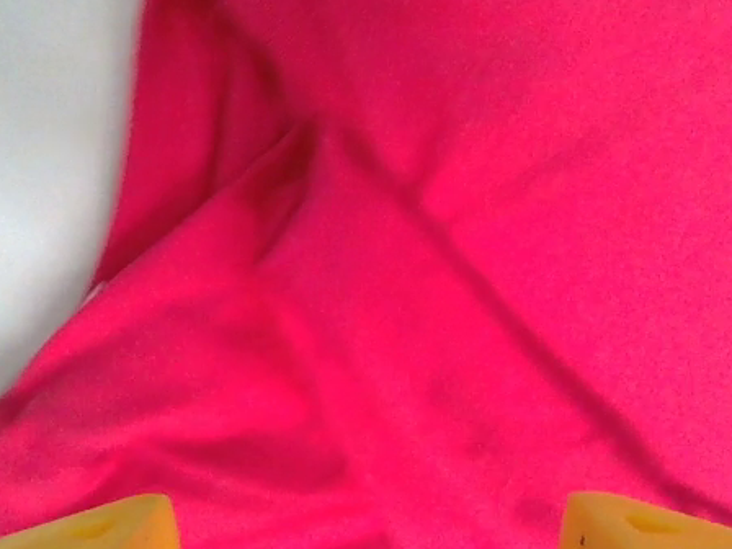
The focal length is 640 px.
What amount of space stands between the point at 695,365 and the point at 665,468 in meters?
0.03

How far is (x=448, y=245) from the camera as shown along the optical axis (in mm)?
181

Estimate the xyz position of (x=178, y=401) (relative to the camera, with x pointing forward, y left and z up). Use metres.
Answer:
(0.161, 0.047, -0.032)

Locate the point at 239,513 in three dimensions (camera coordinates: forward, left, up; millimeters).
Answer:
(168, 34, -63)

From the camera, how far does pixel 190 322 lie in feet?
0.54

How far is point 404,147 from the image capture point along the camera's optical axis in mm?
173

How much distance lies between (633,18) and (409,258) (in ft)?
0.31

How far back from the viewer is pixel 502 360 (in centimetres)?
19.1

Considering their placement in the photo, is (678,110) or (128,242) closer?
(128,242)

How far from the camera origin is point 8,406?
0.499ft

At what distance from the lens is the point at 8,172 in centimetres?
14.9

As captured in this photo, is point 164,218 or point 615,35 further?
point 615,35

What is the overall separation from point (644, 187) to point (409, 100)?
0.257 feet

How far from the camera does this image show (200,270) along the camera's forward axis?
161mm

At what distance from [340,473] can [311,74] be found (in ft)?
0.35

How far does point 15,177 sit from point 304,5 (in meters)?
0.08

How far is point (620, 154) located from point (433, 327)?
0.247ft

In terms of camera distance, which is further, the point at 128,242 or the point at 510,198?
the point at 510,198

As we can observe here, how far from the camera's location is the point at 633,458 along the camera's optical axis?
20.2 cm

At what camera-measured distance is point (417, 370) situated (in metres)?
0.18

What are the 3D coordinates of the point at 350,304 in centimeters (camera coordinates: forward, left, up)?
(17.4, 0.4, -0.8)
